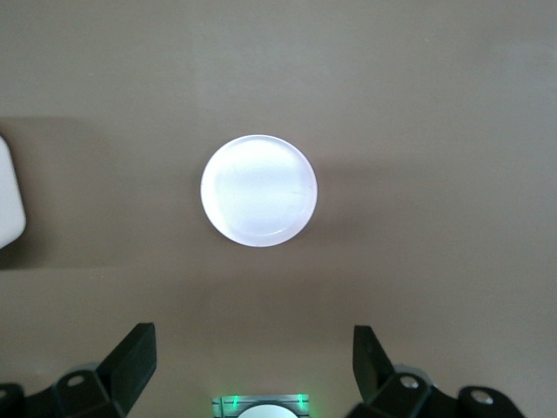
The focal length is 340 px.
quick q: the surface at (x=172, y=321) under 13 inches from the cam? True or false? false
Would you say the pink plate at (x=260, y=190) sits under 10 inches away from the camera? True or false? false
Kindly provide the distance between the surface at (x=61, y=266) and the pink plate at (x=260, y=190). about 15.2 inches
Find the distance between the surface at (x=392, y=236) and the camera. about 23.0 inches
What distance separates the surface at (x=168, y=357) from the surface at (x=172, y=321)? about 3.2 inches
If I'm looking through this camera, how far away is the surface at (x=208, y=168)? about 20.8 inches
What's the camera depth reading for the surface at (x=498, y=272)? about 23.7 inches
